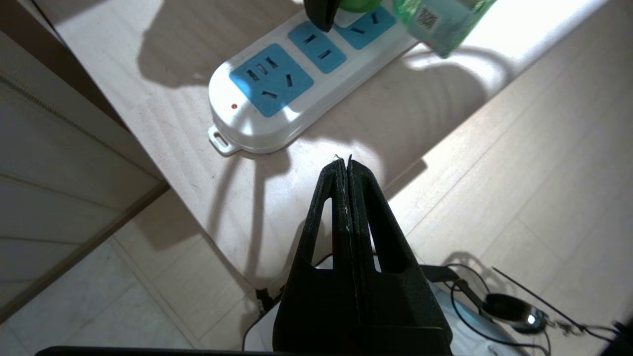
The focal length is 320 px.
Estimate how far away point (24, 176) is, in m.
0.538
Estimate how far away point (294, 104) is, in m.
0.178
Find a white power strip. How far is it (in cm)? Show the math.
Position in the image: (245, 130)
Edge pixels: (268, 33), (327, 109)
Span in pixels = √((327 − 268)² + (109 − 33)²) = 96 px
Physical span ≈ 5.4 cm
Distance = focal length × physical span ÷ span in pixels = 320 × 5.4 ÷ 96 = 18.0 cm
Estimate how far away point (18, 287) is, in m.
0.765
